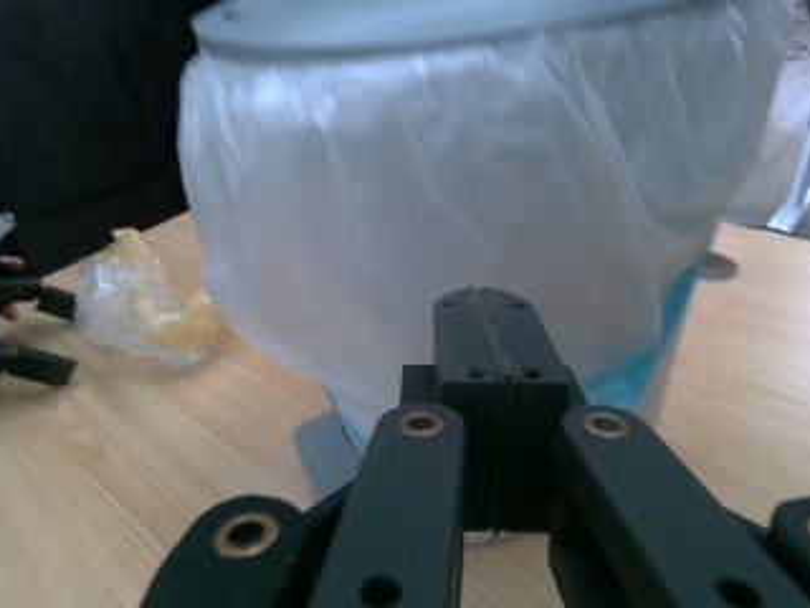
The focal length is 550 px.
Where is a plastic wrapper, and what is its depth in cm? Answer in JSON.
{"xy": [132, 317], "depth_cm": 40.0}
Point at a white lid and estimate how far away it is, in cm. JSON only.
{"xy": [244, 29], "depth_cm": 16.4}
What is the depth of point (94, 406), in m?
0.403
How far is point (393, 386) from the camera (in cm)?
19.8
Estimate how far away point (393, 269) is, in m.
0.158
